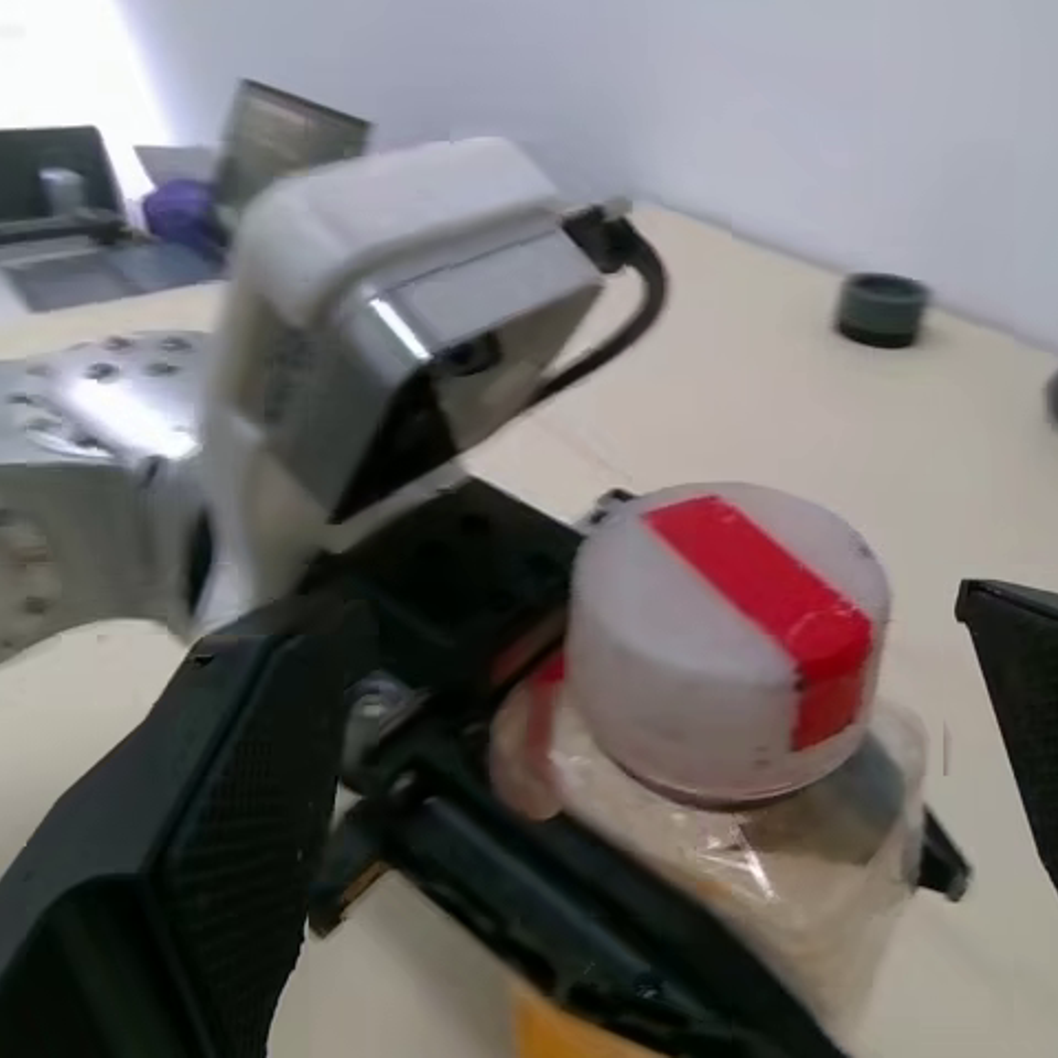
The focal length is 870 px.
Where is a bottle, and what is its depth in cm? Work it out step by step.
Location: (710, 728)
Opposite edges: (659, 872), (880, 569)
Apparent span = √((880 − 659)² + (872 − 569)²) = 375 px
Real span ≈ 4.6 cm
Distance = focal length × real span ÷ apparent span = 870 × 4.6 ÷ 375 = 10.7 cm
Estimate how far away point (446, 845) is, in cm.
12.9
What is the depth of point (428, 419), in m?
0.119
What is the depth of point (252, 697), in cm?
7.0
